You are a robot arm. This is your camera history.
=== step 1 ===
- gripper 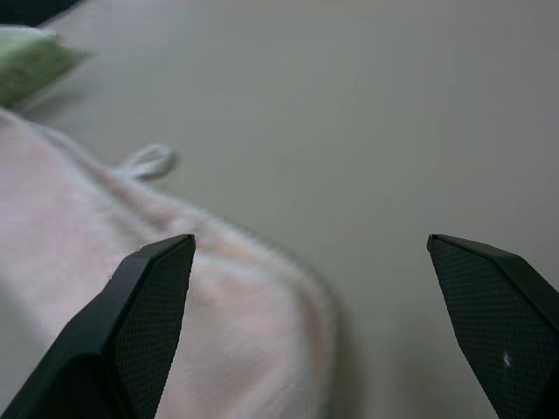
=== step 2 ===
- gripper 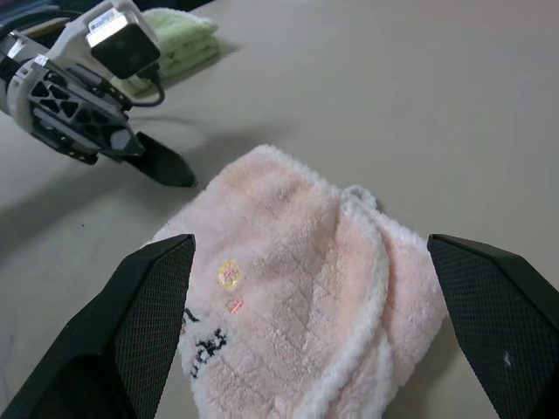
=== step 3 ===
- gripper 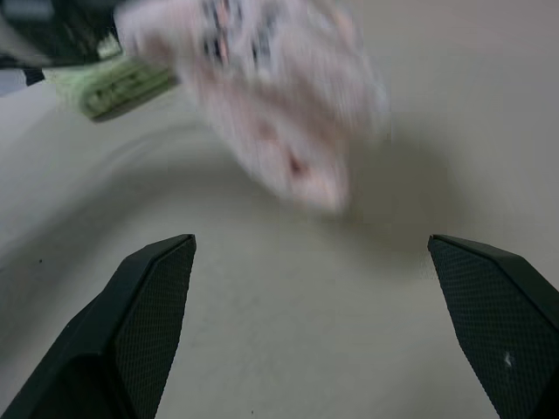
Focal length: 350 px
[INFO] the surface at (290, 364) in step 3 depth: 16.9 cm.
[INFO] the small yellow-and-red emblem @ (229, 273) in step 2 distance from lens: 19.2 cm.
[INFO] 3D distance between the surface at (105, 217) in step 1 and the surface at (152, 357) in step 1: 20.8 cm.
